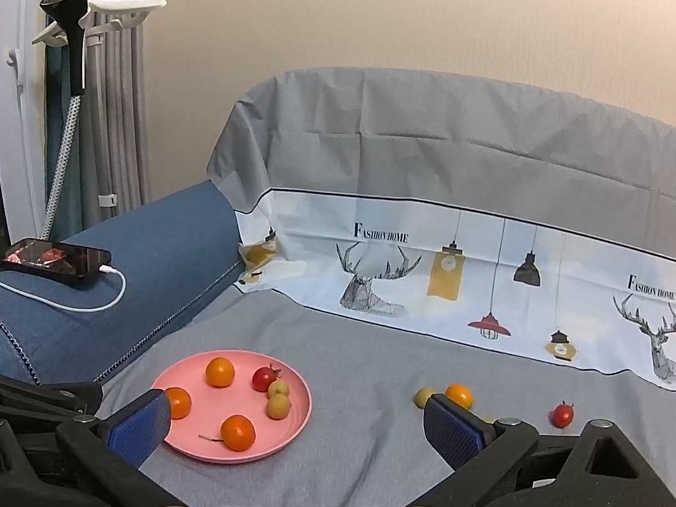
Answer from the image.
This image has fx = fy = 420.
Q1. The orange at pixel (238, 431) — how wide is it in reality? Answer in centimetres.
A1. 3.8

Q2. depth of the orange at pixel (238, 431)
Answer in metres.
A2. 0.438

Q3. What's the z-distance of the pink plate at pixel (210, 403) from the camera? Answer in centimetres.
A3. 51.4

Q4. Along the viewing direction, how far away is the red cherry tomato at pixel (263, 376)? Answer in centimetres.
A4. 54.1

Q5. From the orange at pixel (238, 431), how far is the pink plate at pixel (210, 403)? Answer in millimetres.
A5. 90

